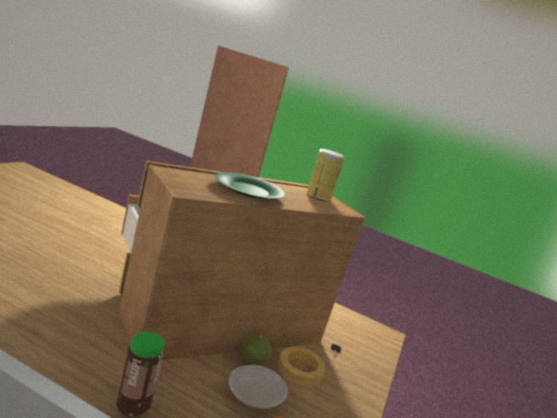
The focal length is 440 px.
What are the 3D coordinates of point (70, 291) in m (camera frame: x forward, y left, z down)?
(1.104, 0.505, 0.202)

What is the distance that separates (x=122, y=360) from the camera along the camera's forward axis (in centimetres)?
92.3

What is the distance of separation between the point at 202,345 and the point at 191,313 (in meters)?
0.10

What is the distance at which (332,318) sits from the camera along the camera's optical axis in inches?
52.11

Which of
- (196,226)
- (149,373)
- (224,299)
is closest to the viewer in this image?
(149,373)

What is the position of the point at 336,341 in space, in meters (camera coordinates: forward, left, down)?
(1.204, -0.160, 0.367)

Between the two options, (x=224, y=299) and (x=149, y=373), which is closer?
(x=149, y=373)

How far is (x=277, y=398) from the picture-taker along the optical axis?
916mm

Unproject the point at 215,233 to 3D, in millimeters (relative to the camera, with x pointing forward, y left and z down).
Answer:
(892, 127, 49)

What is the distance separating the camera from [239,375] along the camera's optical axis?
948 millimetres

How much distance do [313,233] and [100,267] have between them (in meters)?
0.63

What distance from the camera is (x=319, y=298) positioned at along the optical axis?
1.11 meters

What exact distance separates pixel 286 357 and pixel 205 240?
1.191 feet

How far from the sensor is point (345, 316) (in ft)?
4.44

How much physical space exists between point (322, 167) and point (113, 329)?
2.011 ft

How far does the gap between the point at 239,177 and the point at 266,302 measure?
0.30 metres

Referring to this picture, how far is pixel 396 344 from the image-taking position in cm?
127.4

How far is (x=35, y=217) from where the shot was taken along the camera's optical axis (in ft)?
4.68

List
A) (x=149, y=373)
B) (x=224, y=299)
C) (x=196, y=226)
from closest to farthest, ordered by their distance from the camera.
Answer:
(x=149, y=373) < (x=196, y=226) < (x=224, y=299)

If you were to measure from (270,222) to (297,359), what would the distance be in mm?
373

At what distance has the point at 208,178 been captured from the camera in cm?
101.1

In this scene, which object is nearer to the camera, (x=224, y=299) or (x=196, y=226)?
(x=196, y=226)
